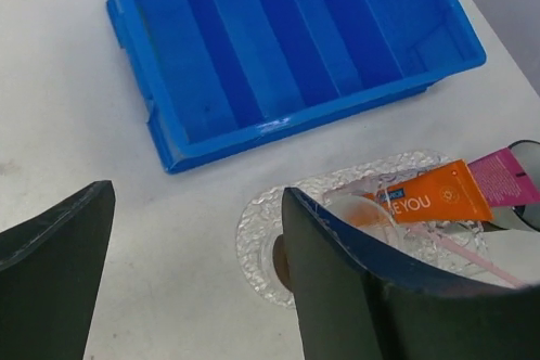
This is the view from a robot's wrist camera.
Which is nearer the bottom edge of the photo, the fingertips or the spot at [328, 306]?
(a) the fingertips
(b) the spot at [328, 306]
b
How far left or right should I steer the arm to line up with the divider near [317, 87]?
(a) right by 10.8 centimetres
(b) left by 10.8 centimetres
a
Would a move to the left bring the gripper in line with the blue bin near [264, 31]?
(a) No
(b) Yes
a
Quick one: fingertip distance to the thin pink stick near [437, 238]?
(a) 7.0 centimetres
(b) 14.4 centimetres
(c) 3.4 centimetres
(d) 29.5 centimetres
d
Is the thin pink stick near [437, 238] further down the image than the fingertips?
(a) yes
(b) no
a
